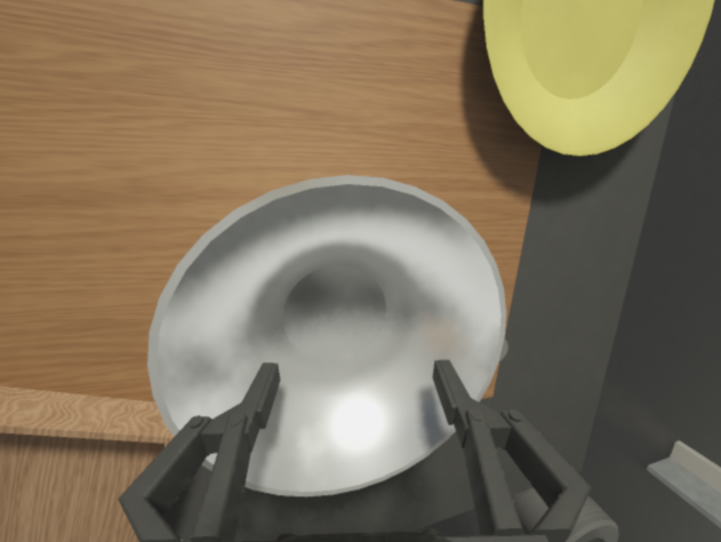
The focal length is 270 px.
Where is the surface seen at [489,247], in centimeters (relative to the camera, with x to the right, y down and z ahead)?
(8.5, -1.5, 18.1)

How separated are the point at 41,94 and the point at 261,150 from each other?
0.084 m

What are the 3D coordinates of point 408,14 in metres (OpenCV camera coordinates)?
(0.023, -0.124, 0.132)

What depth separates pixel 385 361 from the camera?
176 mm

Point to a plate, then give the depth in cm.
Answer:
[591, 63], 15.8 cm

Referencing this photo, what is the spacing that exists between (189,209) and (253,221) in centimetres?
5.2

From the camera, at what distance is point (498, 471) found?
88 mm

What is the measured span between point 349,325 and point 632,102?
0.700ft

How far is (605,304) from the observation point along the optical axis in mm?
225

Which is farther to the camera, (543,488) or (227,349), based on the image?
(227,349)

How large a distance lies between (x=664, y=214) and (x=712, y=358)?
107.2 centimetres

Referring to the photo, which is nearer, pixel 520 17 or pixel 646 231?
pixel 520 17

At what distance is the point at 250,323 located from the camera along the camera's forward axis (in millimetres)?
146

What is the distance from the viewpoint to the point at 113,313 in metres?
0.137

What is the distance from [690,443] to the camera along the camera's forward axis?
68.11 inches

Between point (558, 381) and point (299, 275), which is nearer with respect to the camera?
point (299, 275)

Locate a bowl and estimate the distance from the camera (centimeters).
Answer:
(330, 328), 16.5 centimeters

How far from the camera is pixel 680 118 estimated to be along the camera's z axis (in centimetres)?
99.4

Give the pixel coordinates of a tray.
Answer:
[69,470]

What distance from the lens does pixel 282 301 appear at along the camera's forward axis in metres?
0.153
